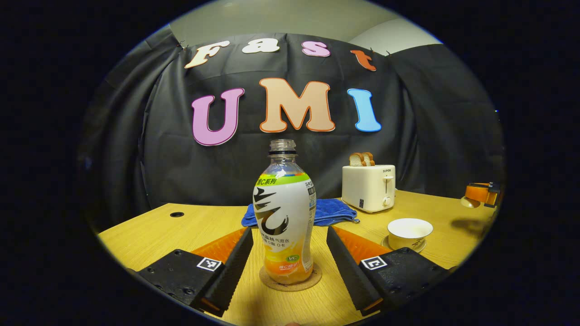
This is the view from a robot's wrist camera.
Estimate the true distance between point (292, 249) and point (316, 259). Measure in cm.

~12.4cm

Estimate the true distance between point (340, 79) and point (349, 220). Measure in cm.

~92.0cm

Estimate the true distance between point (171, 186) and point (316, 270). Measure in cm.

~74.7cm

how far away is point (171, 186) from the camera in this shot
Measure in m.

~0.542m

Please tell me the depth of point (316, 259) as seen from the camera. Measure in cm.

~20.3cm

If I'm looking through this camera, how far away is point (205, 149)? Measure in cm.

~61.9cm

